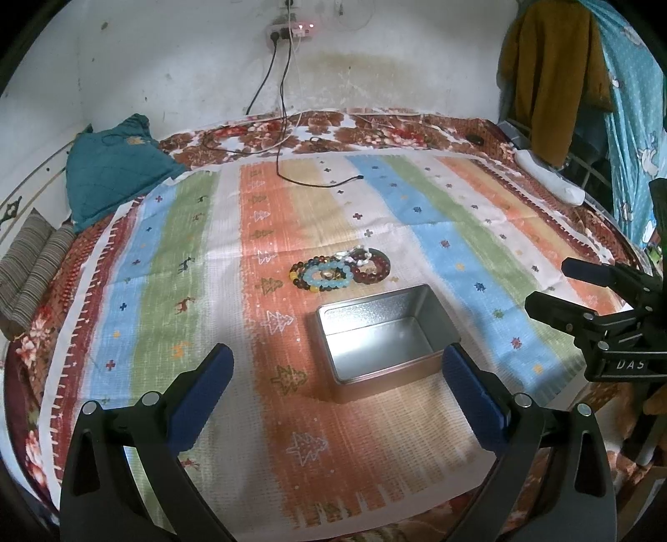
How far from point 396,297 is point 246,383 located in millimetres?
201

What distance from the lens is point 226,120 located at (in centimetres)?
84.4

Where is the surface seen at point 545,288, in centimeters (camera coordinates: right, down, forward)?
(42.1, 2.7, 39.4)

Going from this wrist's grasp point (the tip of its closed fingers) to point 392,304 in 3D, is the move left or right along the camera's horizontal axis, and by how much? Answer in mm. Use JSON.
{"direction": "right", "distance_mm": 67}

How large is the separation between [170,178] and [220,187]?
0.22m

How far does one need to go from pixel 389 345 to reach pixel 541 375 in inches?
9.51

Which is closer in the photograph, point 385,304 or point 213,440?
point 213,440

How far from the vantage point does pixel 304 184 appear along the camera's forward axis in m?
0.59

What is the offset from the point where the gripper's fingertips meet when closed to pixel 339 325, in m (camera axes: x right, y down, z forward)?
(0.002, 0.025, 0.173)

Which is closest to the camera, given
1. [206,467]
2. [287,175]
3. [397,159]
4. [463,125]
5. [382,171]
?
[206,467]

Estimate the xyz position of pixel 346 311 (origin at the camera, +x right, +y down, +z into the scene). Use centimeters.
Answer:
(0.9, 4.1, 28.8)

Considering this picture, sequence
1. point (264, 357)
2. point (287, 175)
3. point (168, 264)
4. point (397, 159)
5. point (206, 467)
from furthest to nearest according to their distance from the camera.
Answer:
1. point (397, 159)
2. point (287, 175)
3. point (168, 264)
4. point (264, 357)
5. point (206, 467)

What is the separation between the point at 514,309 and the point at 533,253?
0.23m

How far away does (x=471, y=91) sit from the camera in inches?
37.32

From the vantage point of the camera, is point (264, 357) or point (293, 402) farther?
point (264, 357)

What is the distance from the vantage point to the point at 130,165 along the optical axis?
1.792 feet

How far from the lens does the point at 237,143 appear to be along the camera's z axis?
759mm

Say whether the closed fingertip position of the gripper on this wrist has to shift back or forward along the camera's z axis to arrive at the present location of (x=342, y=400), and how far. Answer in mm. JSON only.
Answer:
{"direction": "forward", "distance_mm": 121}

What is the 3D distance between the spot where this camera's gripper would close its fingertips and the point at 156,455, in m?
0.10

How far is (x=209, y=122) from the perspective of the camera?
82.8cm

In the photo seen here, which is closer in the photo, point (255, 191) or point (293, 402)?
point (293, 402)

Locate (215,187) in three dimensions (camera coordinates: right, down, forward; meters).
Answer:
(-0.310, -0.223, 0.572)

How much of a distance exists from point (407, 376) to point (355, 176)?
52.5 centimetres

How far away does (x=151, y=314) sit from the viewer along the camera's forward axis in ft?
1.03

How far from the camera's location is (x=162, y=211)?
1.659ft

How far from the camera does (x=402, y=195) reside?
57.7 centimetres

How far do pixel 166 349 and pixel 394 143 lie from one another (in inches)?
37.06
